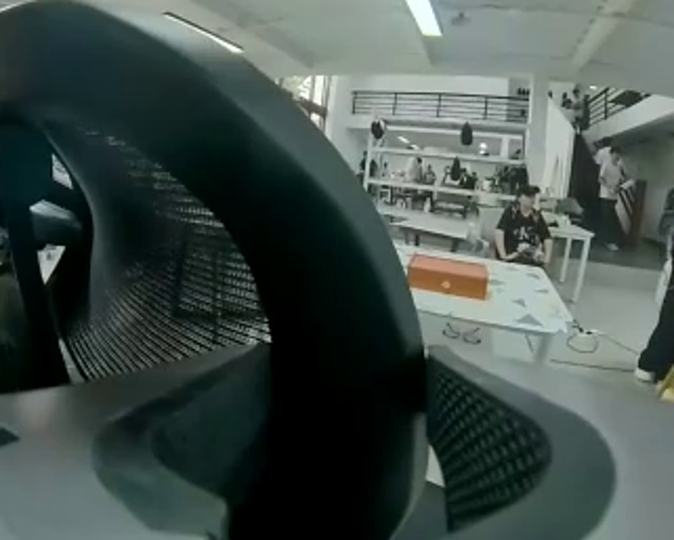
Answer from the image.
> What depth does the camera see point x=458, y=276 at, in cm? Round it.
94
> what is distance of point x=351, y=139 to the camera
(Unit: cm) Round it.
504
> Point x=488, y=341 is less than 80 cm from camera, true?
no
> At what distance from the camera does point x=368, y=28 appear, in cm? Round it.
303
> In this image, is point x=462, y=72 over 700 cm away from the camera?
no
